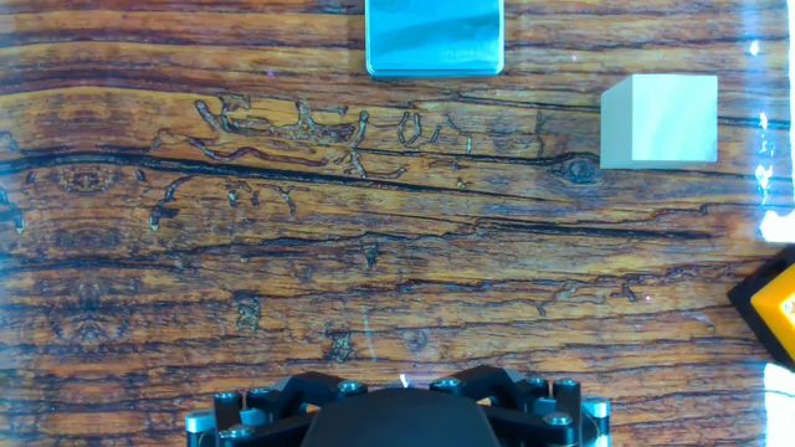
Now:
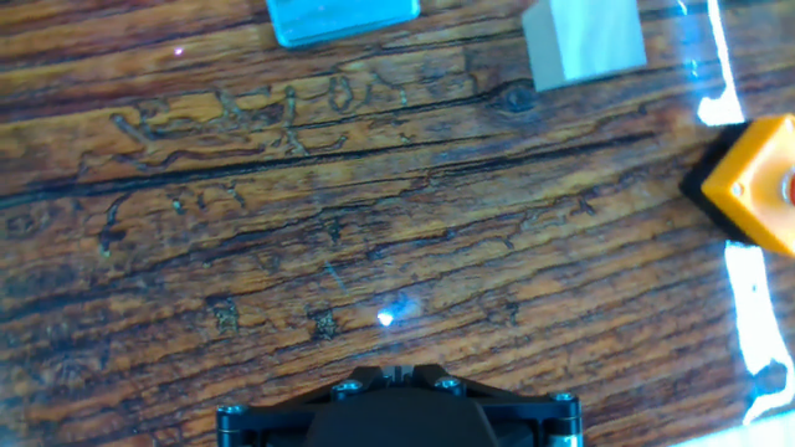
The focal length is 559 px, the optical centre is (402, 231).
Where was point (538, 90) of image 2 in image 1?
[602, 166]
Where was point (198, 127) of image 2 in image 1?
[271, 129]
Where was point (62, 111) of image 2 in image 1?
[153, 87]
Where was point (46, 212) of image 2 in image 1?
[111, 176]
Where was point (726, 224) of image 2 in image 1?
[770, 342]
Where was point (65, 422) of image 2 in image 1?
[69, 381]
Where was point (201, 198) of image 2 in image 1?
[256, 195]
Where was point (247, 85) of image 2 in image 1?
[326, 101]
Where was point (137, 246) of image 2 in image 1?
[184, 227]
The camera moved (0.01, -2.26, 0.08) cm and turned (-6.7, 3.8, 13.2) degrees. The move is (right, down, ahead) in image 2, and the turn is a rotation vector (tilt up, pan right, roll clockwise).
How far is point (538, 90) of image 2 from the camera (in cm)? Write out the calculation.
Same point in image 1: (602, 166)
Lens distortion: small
Without the rotation = (602, 166) rotated by (6.7, -3.8, -13.2) degrees = (538, 61)
Shift in y = 61 − 90 = -29 px
Pixels from centre = 61 − 231 = -170 px
Depth = (focal length × move down − pixels from centre × move ahead) ÷ shift = (559 × (-2.26) − (-170) × 0.08) ÷ (-29) = (-1263.34 − (-13.6)) ÷ (-29) = -1249.74 ÷ (-29) = 43.1 cm
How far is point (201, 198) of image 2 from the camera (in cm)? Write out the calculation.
Same point in image 1: (256, 195)
Lens distortion: small
Without the rotation = (256, 195) rotated by (6.7, -3.8, -13.2) degrees = (202, 168)
Shift in y = 168 − 198 = -30 px
Pixels from centre = 168 − 231 = -63 px
Depth = (focal length × move down − pixels from centre × move ahead) ÷ shift = (559 × (-2.26) − (-63) × 0.08) ÷ (-30) = (-1263.34 − (-5.04)) ÷ (-30) = -1258.3 ÷ (-30) = 41.9 cm
